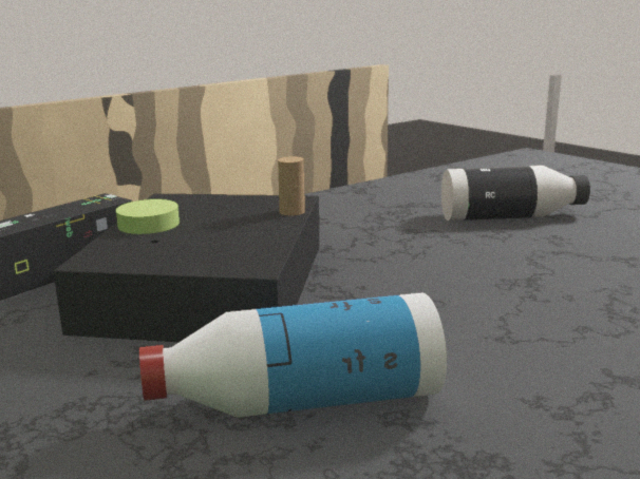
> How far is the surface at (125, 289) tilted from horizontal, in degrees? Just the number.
90
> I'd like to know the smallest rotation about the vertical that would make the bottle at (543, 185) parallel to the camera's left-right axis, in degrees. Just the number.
4
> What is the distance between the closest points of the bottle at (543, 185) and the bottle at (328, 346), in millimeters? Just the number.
294
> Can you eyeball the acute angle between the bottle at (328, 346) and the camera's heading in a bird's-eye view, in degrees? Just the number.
77
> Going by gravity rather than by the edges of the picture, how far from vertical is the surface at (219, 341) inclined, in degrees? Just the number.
50
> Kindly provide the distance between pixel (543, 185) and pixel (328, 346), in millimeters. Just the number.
420
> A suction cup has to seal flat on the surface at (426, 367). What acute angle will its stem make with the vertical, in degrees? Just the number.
88
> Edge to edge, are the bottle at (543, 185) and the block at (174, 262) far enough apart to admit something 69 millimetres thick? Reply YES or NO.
YES
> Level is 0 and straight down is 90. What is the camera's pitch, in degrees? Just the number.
19
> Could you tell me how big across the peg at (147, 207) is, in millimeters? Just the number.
51
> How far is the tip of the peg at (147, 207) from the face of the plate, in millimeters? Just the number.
15
